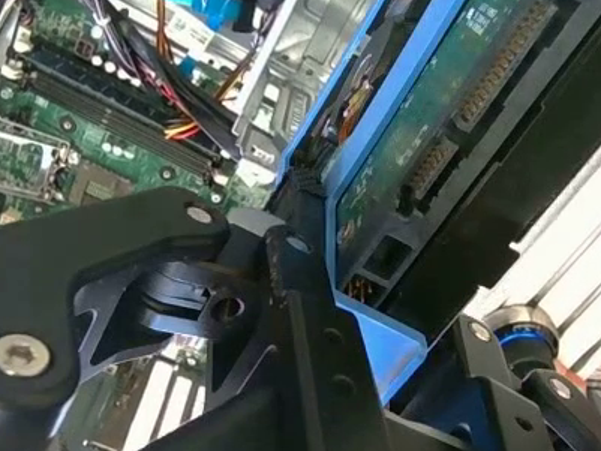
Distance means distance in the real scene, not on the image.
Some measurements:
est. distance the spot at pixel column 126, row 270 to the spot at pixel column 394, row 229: 56 millimetres
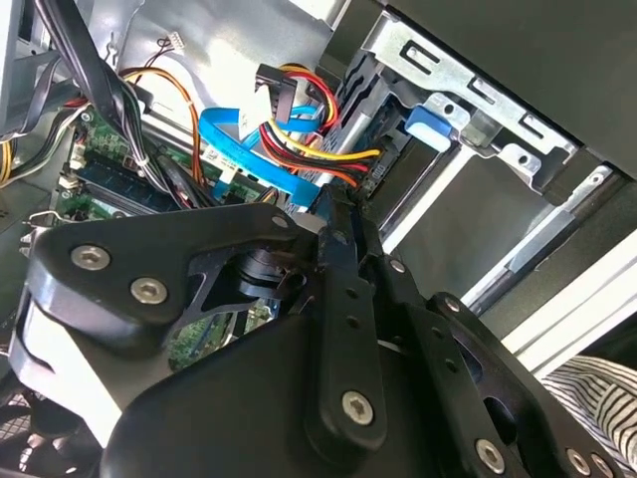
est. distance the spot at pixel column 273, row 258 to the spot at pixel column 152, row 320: 46 millimetres
